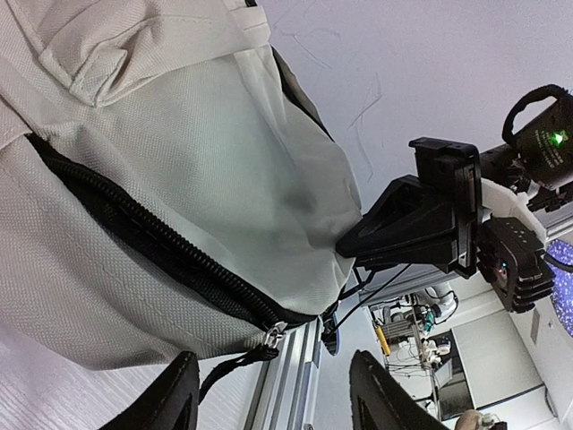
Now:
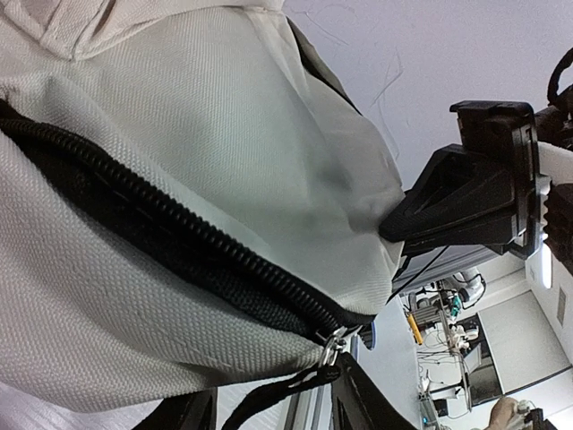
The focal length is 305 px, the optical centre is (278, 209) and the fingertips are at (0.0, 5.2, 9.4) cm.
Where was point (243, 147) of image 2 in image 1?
[223, 178]
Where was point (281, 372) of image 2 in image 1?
[237, 348]
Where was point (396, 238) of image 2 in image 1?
[348, 254]
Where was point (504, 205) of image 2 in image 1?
[445, 232]
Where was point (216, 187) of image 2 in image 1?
[199, 211]
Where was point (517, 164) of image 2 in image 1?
[459, 198]
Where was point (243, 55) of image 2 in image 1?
[226, 101]
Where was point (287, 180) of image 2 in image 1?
[256, 205]
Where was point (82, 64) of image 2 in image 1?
[102, 110]
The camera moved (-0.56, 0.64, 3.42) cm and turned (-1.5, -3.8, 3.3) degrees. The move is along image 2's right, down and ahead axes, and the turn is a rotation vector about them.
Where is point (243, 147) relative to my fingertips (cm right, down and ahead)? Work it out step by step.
Same point in image 1: (223, 178)
Lens distortion: small
With the camera's turn undone = (223, 178) rotated by (1.5, 3.8, -3.3) degrees = (242, 173)
Shift in y = 173 − 147 = 26 px
Pixels from centre = 173 − 209 = -36 px
Depth = (focal length × move down − pixels from centre × move ahead) / shift = (305 × 0.64 − (-36) × 3.42) / 26 = (195.2 − (-123.12)) / 26 = 318.32 / 26 = 12.2 cm
Right of the camera = (x − centre x) × depth / focal length = (243 − 278) × 12.2 / 305 = -1.4 cm
Down from the camera = (y − centre y) × depth / focal length = (147 − 209) × 12.2 / 305 = -2.5 cm
Offset = (right, down, depth) − fingertips = (-1.4, -2.5, 12.2) − (0.0, 5.2, 9.4) = (-1.4, -7.7, 2.8) cm
Would the fingertips close on that exact spot? no
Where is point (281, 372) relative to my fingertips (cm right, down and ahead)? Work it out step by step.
Same point in image 1: (237, 348)
Lens distortion: large, but it mostly cancels out here
With the camera's turn undone = (237, 348) rotated by (1.5, 3.8, -3.3) degrees = (265, 339)
Shift in y = 339 − 372 = -33 px
Pixels from centre = 339 − 209 = 130 px
Depth = (focal length × move down − pixels from centre × move ahead) / shift = (305 × 0.64 − 130 × 3.42) / (-33) = (195.2 − 444.6) / (-33) = -249.4 / (-33) = 7.6 cm
Right of the camera ≈ 0.1 cm
Down from the camera ≈ 4.5 cm
Offset = (right, down, depth) − fingertips = (0.1, 4.5, 7.6) − (0.0, 5.2, 9.4) = (0.1, -0.7, -1.8) cm
Would the fingertips close on that exact spot? maybe
